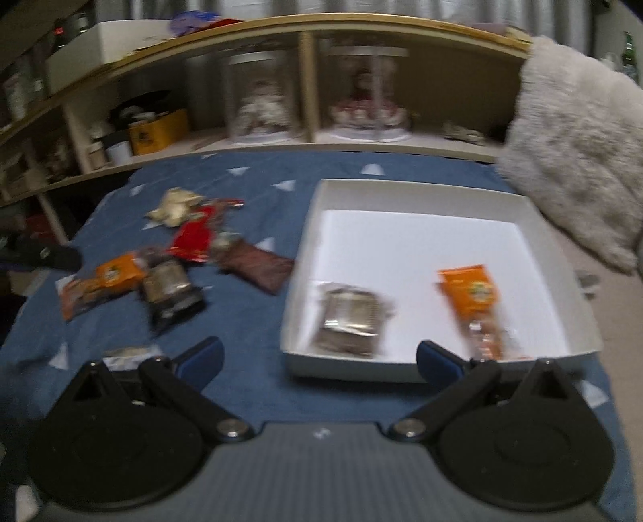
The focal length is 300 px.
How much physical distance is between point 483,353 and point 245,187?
432 mm

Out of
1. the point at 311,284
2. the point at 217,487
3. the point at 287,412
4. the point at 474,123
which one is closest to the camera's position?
the point at 217,487

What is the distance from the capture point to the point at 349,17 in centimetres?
40.2

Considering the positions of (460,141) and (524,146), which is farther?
(460,141)

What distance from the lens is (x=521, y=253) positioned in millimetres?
360

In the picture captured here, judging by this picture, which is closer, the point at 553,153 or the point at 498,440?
the point at 498,440

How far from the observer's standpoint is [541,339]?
0.265 meters

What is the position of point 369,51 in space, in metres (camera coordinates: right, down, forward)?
(0.092, -0.435, 0.467)

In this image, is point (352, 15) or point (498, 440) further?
point (352, 15)

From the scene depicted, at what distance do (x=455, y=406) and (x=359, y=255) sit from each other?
312 millimetres

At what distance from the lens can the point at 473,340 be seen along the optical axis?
10.12 inches

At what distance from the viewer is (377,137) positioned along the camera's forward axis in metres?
0.596

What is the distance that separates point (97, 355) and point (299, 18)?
2.064ft

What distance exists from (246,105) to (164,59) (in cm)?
25.2

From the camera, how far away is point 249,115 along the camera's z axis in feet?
1.932

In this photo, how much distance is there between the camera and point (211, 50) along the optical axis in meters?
0.583

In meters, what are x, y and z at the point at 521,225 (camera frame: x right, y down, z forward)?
(0.305, -0.071, 0.383)

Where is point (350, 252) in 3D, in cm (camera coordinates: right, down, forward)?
(3.4, -2.4, 37.4)

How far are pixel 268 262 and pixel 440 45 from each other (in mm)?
747

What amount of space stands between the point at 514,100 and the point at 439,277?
0.755 meters

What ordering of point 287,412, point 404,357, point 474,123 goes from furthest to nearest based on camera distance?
point 474,123, point 404,357, point 287,412

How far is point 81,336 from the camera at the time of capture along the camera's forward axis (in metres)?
0.268

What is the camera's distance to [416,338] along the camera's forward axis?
11.17 inches
